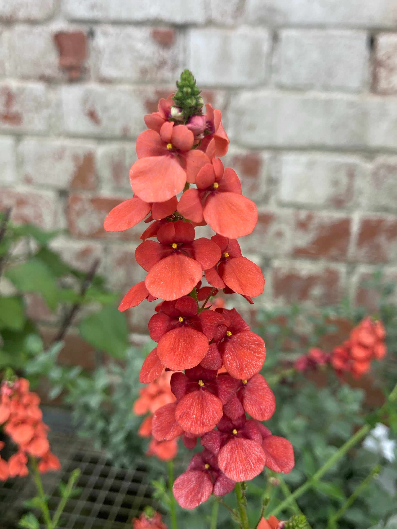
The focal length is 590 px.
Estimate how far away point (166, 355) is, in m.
0.161
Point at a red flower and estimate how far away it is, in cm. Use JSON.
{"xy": [175, 260], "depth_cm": 16.4}
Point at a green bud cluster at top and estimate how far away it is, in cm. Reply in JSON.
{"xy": [188, 95], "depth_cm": 16.5}
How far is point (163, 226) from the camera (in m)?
0.166
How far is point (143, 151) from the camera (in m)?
0.167
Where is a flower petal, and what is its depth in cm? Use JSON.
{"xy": [173, 277], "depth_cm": 16.1}
